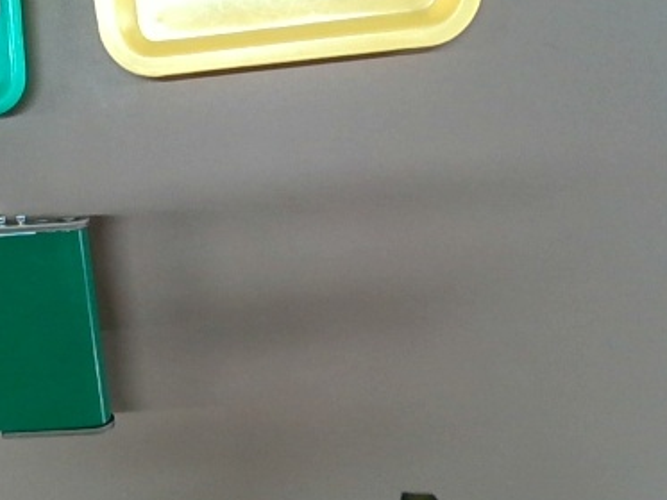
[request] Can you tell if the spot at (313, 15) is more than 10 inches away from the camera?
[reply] Yes
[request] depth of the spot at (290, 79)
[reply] 20.2 inches
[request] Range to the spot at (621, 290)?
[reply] 22.8 inches
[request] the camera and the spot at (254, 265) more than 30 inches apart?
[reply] No
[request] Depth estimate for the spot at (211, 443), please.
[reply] 22.8 inches
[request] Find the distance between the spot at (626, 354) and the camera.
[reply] 23.4 inches
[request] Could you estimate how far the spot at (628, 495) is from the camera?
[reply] 24.8 inches
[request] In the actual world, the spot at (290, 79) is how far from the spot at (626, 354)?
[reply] 13.9 inches
